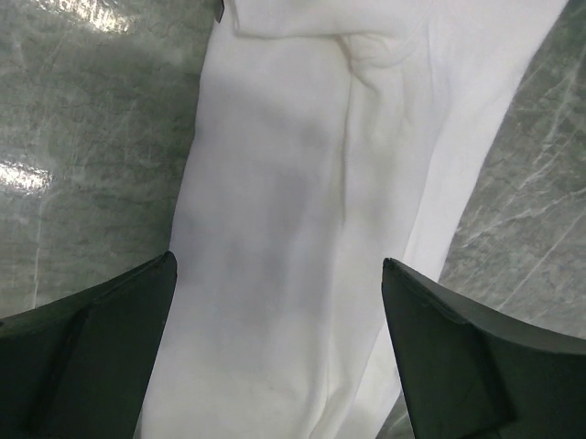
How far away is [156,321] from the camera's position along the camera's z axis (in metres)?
0.129

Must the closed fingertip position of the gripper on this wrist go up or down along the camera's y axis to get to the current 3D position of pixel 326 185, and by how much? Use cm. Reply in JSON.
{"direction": "up", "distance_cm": 3.9}

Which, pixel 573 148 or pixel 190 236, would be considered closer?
pixel 190 236

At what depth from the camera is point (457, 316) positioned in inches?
3.36

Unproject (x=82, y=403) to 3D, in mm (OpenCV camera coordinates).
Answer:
(-50, 44, 85)

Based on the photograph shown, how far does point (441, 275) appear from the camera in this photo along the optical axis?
0.295 meters

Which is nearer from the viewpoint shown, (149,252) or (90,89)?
(90,89)

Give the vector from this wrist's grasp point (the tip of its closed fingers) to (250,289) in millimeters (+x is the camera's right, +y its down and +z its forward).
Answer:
(-19, 23, 68)

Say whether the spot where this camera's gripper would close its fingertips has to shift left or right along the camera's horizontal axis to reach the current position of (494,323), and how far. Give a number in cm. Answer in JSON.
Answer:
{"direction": "right", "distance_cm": 5.2}

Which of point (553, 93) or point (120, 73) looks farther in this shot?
point (553, 93)

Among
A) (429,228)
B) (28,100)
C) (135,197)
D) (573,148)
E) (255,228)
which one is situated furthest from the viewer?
(573,148)

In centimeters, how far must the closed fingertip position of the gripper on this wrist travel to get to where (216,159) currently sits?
6.6

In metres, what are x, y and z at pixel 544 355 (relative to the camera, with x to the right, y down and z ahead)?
(0.038, 0.020, 0.053)

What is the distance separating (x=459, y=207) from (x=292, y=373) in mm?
174

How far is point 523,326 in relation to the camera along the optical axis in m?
0.080

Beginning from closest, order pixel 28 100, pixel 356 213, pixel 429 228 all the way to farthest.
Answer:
pixel 28 100, pixel 356 213, pixel 429 228

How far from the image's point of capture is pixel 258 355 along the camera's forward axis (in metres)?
0.240

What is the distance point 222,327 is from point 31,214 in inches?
4.65

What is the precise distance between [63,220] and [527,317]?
438 mm

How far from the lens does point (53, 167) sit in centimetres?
15.2

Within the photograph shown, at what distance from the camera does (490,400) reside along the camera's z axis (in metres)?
0.067

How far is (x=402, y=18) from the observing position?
0.187 m

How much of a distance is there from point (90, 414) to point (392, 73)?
0.676ft

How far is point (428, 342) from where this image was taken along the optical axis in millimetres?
97

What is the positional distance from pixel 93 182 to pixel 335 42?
5.39 inches

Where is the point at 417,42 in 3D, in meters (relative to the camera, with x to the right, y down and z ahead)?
(0.070, -0.100, 0.198)

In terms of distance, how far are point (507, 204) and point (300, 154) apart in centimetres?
20.2
